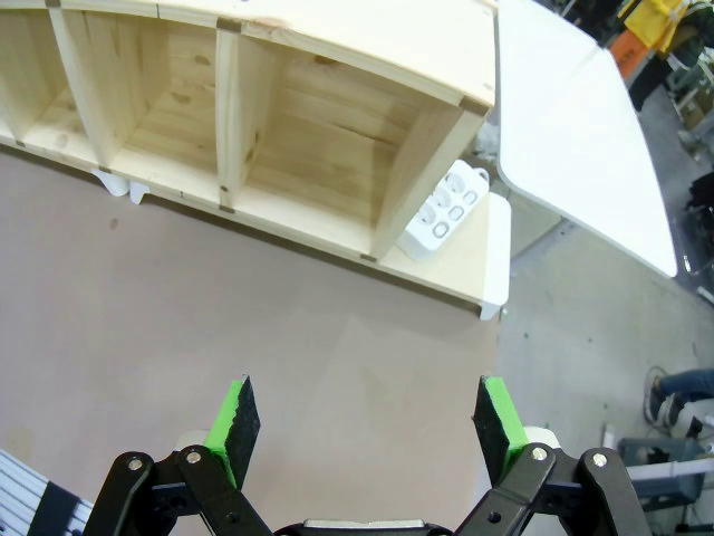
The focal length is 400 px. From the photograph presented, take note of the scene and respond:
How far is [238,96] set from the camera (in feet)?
1.149

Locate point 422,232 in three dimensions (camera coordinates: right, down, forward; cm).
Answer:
(8.3, -5.5, 51.6)

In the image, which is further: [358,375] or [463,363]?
[463,363]

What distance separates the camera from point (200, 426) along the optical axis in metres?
0.436

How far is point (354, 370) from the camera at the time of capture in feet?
1.690

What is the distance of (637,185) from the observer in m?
0.933

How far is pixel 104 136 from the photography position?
42.2cm

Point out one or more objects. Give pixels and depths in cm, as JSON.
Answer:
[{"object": "white power strip", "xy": [443, 210], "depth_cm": 54.2}, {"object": "white riser", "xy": [497, 256], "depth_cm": 58.5}]

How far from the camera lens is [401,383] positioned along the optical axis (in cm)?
52.4

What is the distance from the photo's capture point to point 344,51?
26.2cm

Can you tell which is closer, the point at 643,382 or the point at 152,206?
the point at 152,206

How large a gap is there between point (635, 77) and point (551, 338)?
2.917 meters

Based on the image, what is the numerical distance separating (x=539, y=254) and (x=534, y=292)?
2.664ft

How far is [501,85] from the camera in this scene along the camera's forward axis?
90.1 cm

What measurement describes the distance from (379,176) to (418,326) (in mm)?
217

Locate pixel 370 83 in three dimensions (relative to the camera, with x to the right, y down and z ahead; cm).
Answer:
(1.7, -24.7, 47.9)

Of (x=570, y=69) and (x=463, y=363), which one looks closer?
(x=463, y=363)

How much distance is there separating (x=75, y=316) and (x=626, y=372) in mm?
2345
